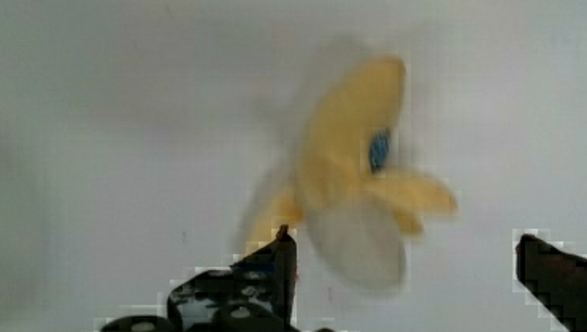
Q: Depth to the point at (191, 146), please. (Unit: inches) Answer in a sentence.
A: The point at (191, 146) sits 10.0 inches from the camera.
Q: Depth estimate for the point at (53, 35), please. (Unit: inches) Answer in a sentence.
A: The point at (53, 35) has a depth from the camera of 10.2 inches.
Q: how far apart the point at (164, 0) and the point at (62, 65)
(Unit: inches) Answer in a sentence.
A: distance from the point at (164, 0) to the point at (62, 65) is roughly 2.5 inches
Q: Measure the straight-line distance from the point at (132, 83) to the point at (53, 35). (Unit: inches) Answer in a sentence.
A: As the crow flies, the point at (132, 83) to the point at (53, 35) is 1.9 inches.
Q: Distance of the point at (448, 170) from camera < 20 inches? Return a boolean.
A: True
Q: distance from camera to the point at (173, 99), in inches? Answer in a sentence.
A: In camera coordinates, the point at (173, 99) has a depth of 10.0 inches.
